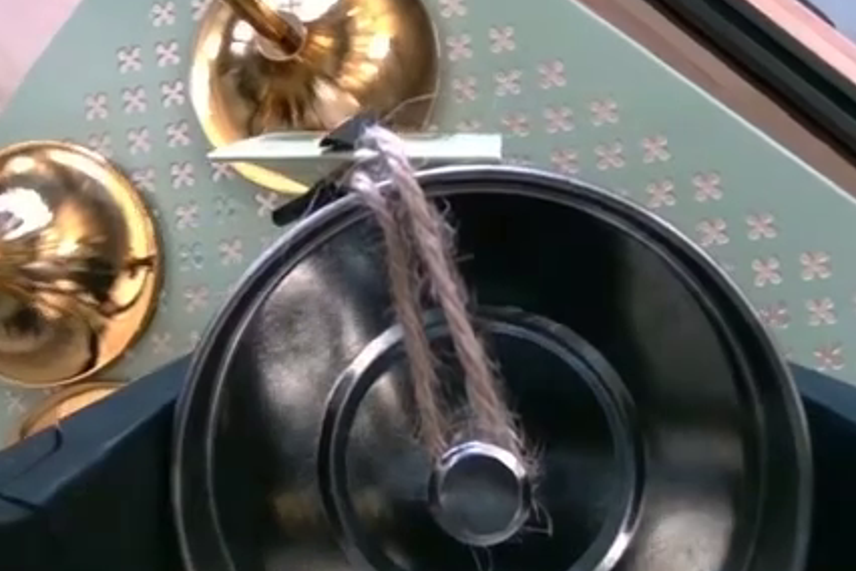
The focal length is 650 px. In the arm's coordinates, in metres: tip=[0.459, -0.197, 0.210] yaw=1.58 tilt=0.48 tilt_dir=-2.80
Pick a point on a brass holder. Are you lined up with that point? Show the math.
Brass holder: at (37, 264)
Spot straight below the gripper: (502, 343)
Error right in the image ≈ -0.117 m
Error up in the image ≈ 0.020 m
Image right, in the arm's axes = (cos(yaw), sin(yaw)) = (cos(1.58), sin(1.58)) = (-0.009, 1.000)
Image up, in the arm's axes = (-sin(yaw), cos(yaw)) = (-1.000, -0.009)
Move = error right × image right + error up × image up = -0.117 × (-0.009, 1.000) + 0.020 × (-1.000, -0.009) = (-0.019, -0.117) m
Goal = tip + move = (0.459, -0.197) + (-0.019, -0.117) = (0.440, -0.314) m
Length of the move = √((-0.019)² + (-0.117)²) = 0.119 m
Lined up (within 0.02 m)? 0.119 ≥ 0.02, so no
